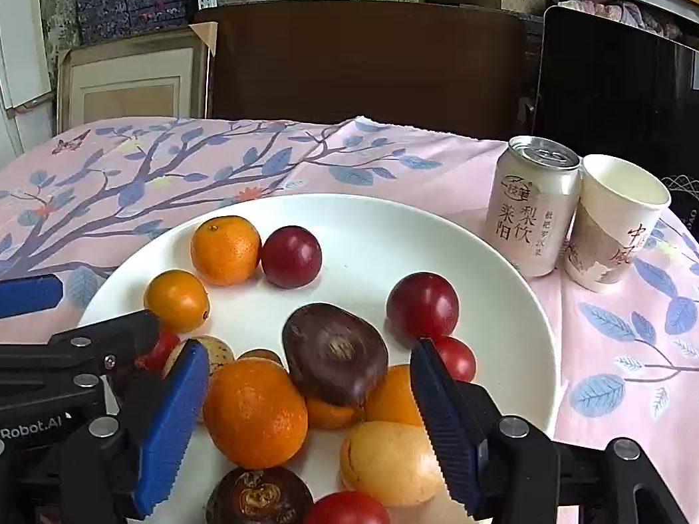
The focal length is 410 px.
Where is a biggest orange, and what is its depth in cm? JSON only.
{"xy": [255, 412], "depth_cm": 13.8}
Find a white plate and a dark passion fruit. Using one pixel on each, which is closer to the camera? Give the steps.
White plate: pixel (373, 241), depth: about 28.8 cm
Dark passion fruit: pixel (336, 355), depth: about 14.9 cm
Comparison: 14.9 < 28.8
Answer: dark passion fruit
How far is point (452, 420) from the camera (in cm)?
8.3
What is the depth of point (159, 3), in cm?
111.7
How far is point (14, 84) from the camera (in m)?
1.073
